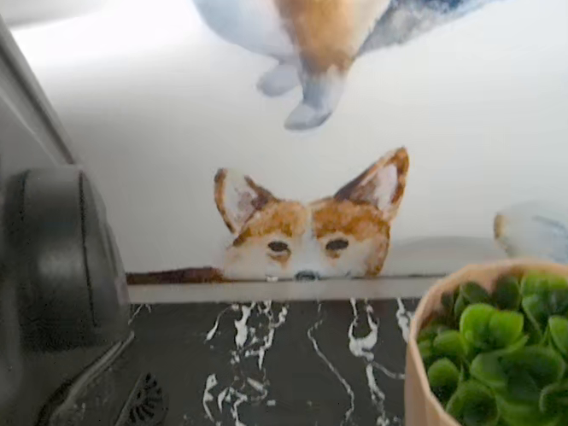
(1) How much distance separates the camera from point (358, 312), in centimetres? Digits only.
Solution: 52.8
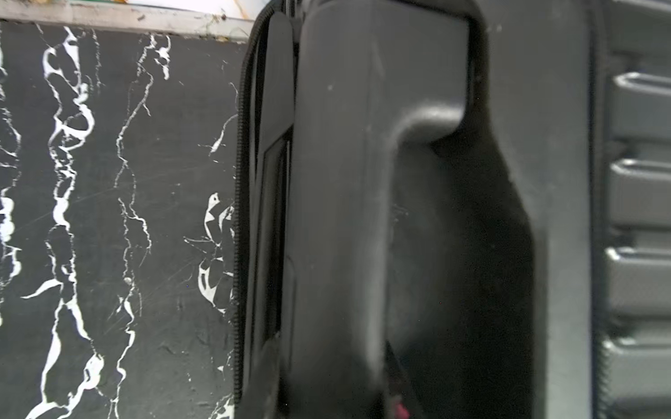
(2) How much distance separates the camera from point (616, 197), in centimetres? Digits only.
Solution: 7.9
